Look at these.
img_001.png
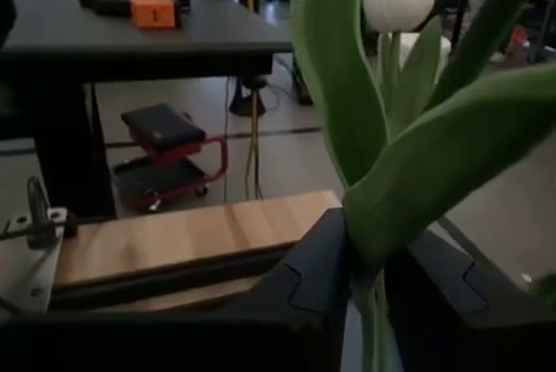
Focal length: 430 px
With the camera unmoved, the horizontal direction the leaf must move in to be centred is left.
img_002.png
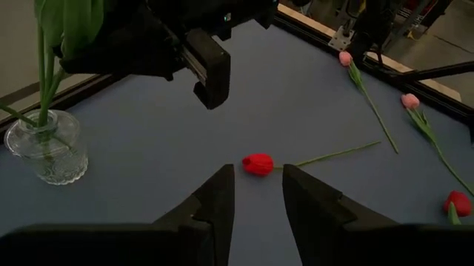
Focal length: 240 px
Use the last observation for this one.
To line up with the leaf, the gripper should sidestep left.
